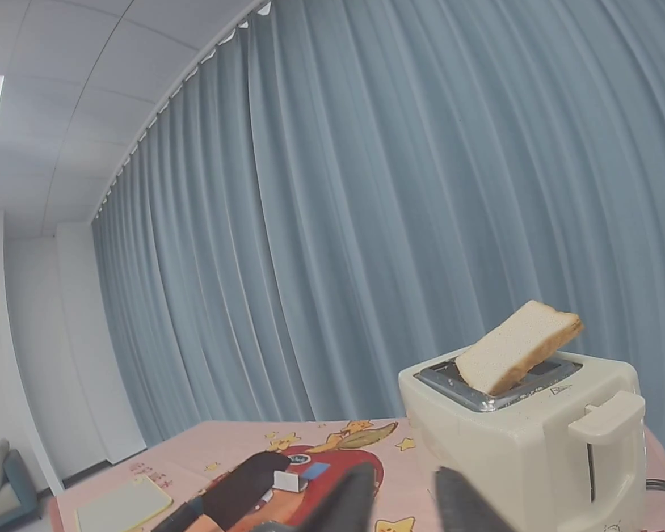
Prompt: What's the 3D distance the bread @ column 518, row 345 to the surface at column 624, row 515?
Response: approx 15.4 cm

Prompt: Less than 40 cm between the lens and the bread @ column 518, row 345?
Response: Yes.

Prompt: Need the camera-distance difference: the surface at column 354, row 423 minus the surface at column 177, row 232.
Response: Estimated -137.5 cm.

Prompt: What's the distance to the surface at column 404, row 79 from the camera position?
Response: About 104.4 cm from the camera.

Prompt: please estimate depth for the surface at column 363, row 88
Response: 111.5 cm, roughly.

